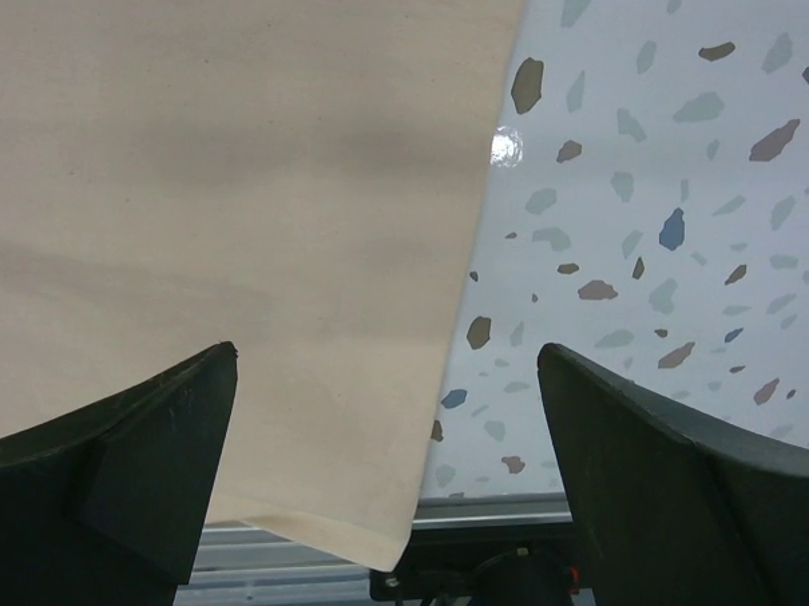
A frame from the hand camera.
- left or right from the fingertips to the cloth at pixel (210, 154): left
- the cloth camera depth: 204 mm
